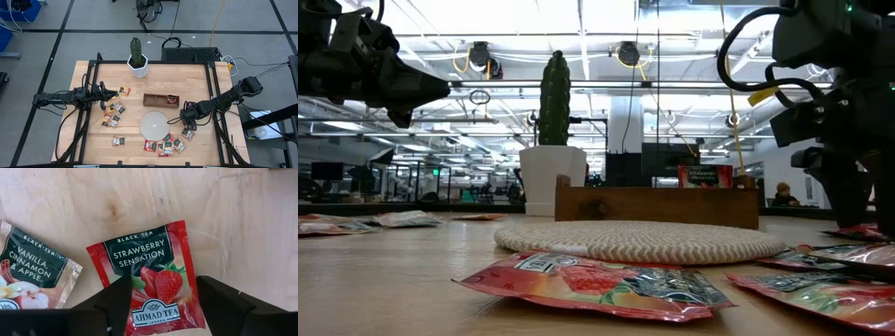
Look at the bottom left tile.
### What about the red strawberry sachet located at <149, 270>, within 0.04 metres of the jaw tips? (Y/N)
Y.

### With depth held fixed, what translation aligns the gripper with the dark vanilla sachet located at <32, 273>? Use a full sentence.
The sideways and vertical offset from the gripper's axis to the dark vanilla sachet located at <32, 273> is 0.082 metres to the left and 0.012 metres up.

